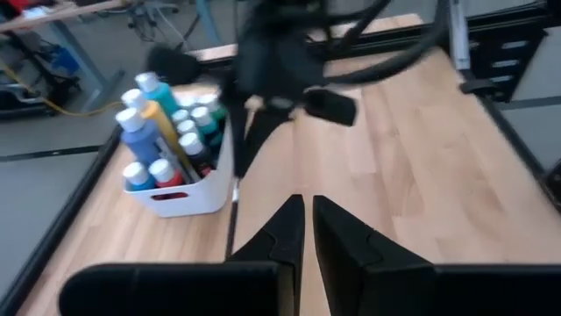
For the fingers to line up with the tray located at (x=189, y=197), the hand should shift 6 in left.
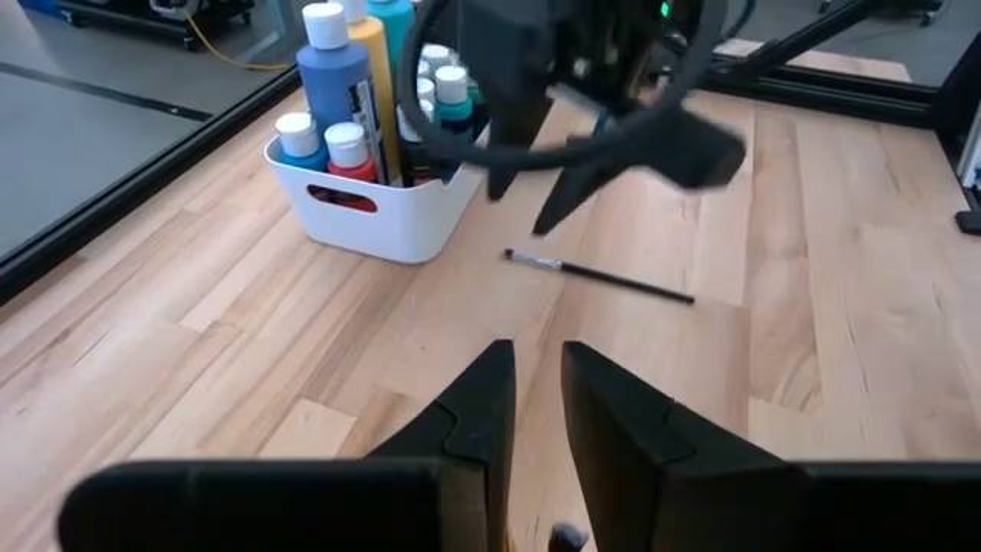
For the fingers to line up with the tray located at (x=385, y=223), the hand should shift 4 in left.
